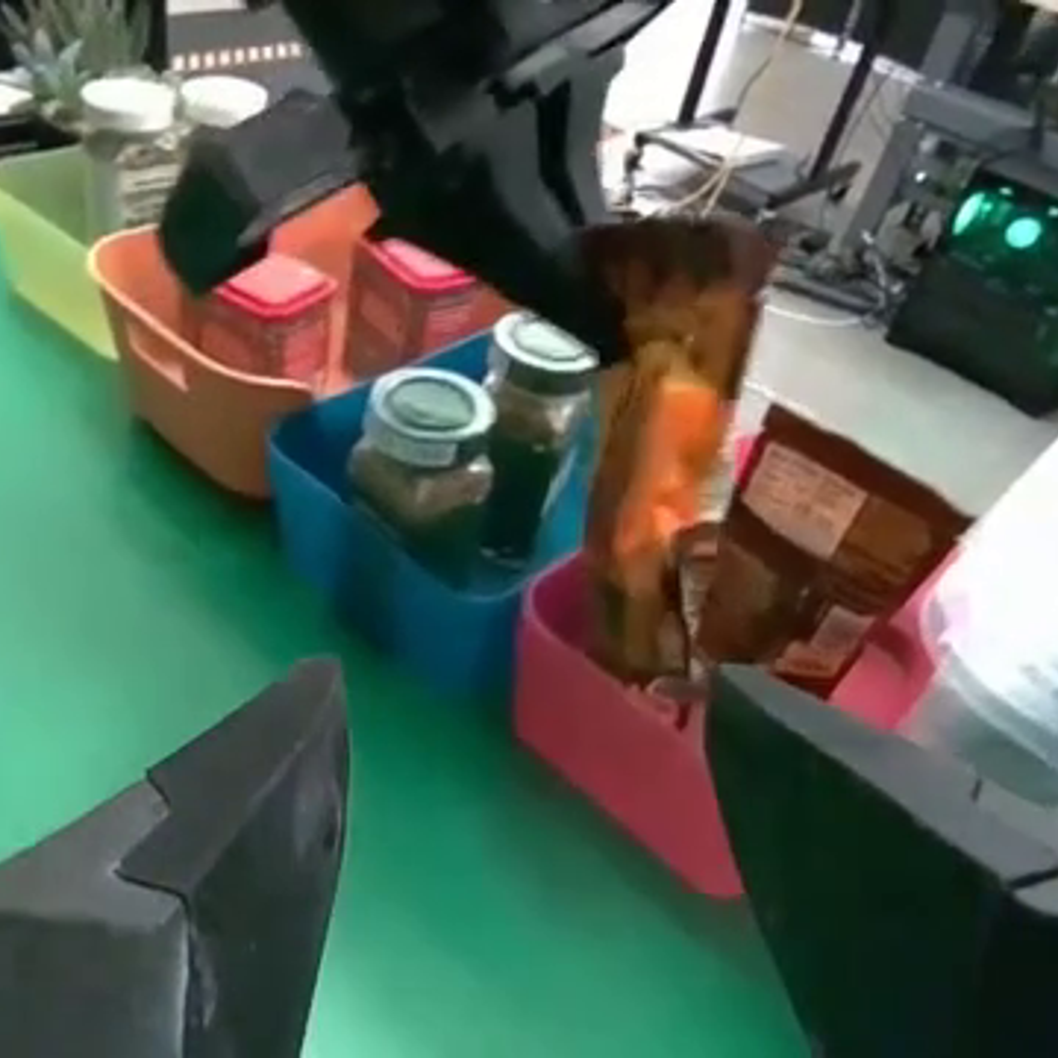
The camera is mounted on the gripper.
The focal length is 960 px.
| the jar at 418,456 aperture needed | 53 millimeters |
| the blue tray at 430,621 / the jar at 418,456 distance | 64 millimeters |
